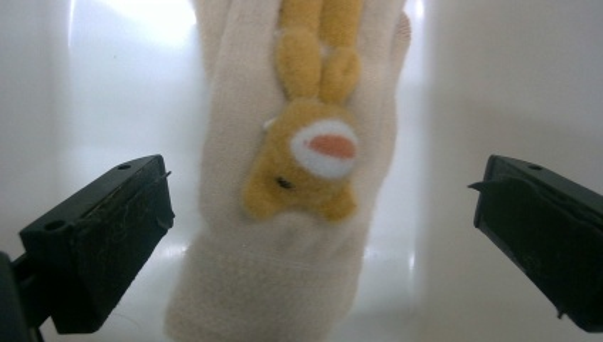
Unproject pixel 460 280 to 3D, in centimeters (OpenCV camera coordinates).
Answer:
(10.1, 6.9, 19.6)

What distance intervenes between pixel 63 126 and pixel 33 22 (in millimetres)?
44

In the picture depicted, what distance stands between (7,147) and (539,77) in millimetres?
252

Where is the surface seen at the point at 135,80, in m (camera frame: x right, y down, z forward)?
(-0.077, -0.042, 0.143)

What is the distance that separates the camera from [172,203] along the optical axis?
151 millimetres

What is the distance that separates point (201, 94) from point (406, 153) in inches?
4.59

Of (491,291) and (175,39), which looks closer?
(175,39)

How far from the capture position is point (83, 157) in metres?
0.139

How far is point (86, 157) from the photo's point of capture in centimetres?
14.0

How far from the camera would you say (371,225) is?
0.175m

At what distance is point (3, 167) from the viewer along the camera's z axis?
131 millimetres

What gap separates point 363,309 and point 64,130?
179mm

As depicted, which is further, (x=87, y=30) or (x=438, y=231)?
(x=438, y=231)

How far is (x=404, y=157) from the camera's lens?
0.589 ft

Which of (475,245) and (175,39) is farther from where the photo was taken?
(475,245)

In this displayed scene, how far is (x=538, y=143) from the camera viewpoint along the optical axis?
0.158 metres

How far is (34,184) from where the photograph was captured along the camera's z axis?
5.30 inches
